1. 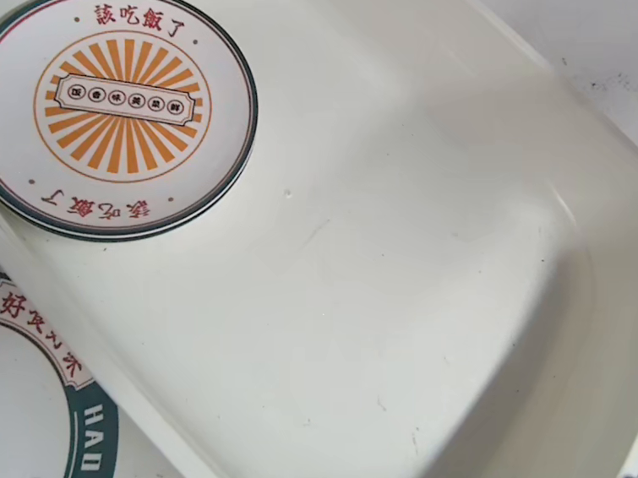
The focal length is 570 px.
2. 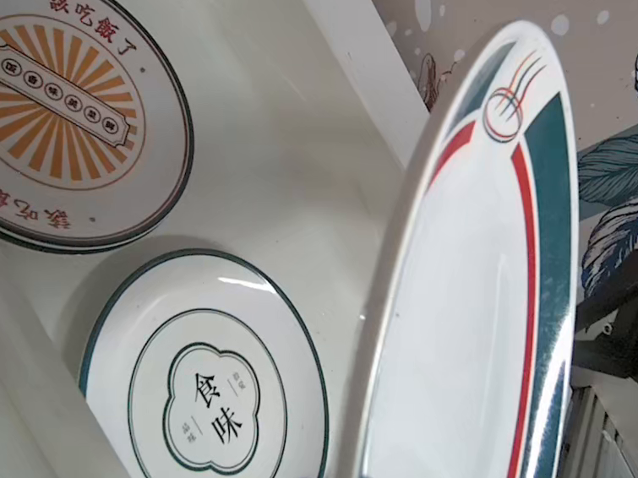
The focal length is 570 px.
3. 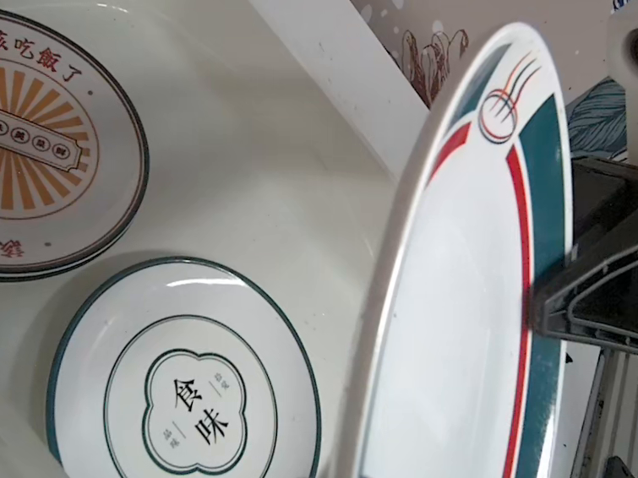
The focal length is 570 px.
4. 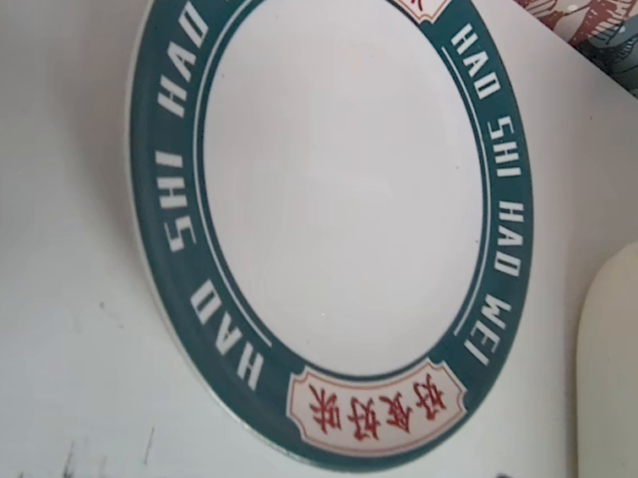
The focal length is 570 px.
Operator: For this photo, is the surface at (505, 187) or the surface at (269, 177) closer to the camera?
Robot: the surface at (269, 177)
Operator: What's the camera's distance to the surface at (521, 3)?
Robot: ~31.8 centimeters
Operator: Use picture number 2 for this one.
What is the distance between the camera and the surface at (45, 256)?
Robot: ~31.5 centimeters
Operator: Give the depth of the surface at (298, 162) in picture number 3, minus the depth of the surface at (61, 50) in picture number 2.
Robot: 13.8 centimeters
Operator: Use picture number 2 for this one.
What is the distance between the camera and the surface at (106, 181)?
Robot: ~35.7 centimeters
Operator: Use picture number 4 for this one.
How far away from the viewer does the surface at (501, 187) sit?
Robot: ~24.4 centimeters
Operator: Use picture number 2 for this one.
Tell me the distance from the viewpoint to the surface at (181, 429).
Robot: ~35.3 centimeters
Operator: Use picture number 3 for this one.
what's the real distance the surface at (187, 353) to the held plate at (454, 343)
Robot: ~25.8 centimeters
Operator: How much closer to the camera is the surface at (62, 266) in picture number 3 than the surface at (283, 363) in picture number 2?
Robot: 8.5 centimeters
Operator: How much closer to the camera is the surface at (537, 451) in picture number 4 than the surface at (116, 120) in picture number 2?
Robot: 11.5 centimeters
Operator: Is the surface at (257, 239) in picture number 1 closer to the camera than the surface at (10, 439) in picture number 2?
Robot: no
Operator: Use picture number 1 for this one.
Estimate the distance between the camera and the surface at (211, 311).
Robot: ~36.1 centimeters
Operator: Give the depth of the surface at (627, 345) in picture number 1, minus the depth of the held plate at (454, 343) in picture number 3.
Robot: 19.5 centimeters
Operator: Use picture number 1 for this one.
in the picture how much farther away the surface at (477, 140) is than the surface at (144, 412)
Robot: ~19.3 centimeters
